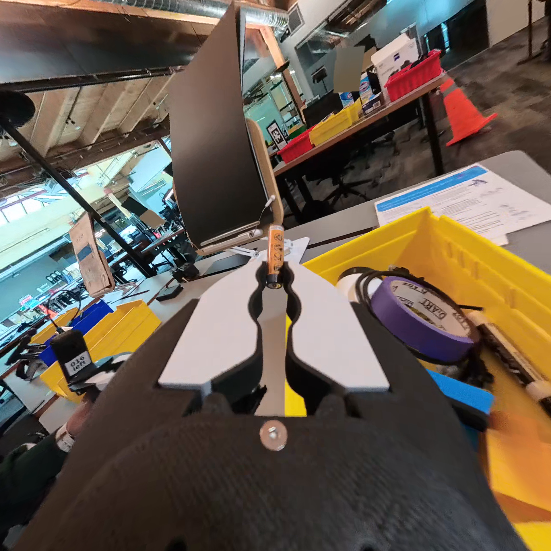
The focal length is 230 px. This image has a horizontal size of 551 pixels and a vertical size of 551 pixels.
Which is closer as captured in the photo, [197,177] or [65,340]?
[65,340]

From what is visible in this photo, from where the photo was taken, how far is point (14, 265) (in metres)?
4.723

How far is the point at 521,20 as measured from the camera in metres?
4.288

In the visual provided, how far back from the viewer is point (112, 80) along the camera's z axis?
376.1 centimetres

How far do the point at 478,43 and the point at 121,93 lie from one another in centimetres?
734.3

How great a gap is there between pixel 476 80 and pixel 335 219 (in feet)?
16.691

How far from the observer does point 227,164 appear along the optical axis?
19.62 inches

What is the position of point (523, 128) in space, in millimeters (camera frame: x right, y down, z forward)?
(2015, -1193, 1882)

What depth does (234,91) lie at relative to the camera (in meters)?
0.463

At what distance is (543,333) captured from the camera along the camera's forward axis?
18.2cm

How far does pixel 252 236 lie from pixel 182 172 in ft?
0.941

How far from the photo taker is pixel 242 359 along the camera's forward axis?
0.071m

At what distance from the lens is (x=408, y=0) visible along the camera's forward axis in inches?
184.21

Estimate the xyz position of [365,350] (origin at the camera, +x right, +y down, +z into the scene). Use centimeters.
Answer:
(3.0, 2.4, 7.6)

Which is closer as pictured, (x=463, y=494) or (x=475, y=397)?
(x=463, y=494)

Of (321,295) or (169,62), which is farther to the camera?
(169,62)

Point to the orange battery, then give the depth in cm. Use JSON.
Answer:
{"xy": [274, 256], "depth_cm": 13.3}

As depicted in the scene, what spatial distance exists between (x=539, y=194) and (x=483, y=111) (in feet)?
11.145

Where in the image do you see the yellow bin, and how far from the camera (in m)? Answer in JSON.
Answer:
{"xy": [447, 238], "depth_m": 0.274}
